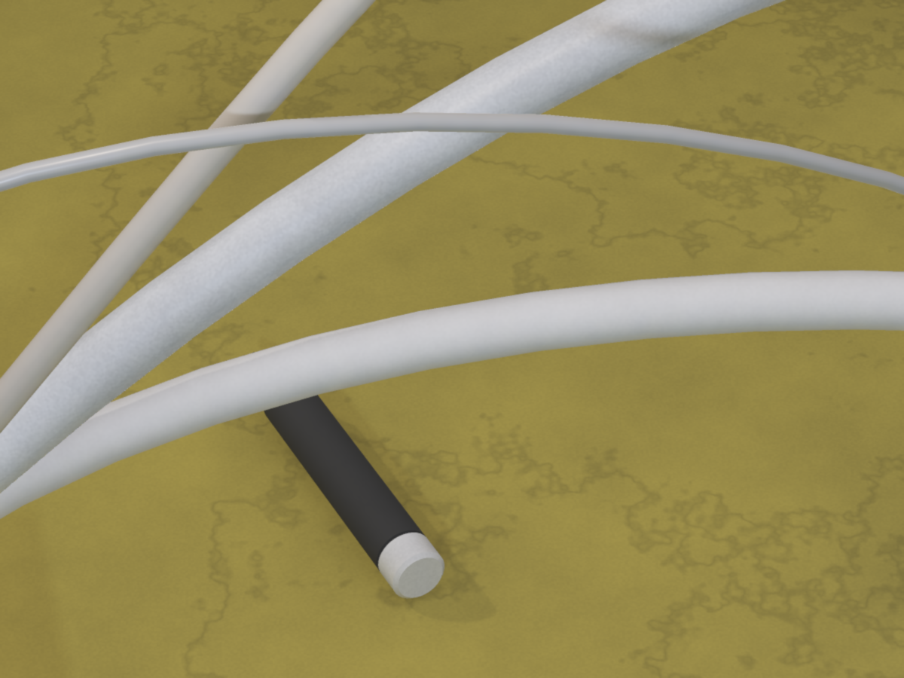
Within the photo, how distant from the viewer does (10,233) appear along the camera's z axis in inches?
31.69

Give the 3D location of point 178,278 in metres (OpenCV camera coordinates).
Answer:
(-0.052, -0.012, 0.540)

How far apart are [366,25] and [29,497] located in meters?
0.357

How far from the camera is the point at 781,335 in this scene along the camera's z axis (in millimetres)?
766

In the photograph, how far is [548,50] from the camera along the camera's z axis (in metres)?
0.538

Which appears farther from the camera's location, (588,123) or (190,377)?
(190,377)

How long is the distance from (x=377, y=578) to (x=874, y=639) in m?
0.121

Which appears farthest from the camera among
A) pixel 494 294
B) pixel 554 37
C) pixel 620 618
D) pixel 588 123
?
pixel 494 294

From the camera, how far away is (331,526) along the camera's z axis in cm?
70.6

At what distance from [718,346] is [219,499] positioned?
14.5cm

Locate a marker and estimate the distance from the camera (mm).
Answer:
[359,496], 694 mm

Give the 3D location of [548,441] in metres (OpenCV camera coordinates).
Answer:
(0.025, 0.027, 0.731)

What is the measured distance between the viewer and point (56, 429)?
547 millimetres

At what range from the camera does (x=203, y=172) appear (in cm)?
46.6

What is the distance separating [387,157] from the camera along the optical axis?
53.6cm

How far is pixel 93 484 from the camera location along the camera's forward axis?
71.9 centimetres

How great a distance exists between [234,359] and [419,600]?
0.146 m
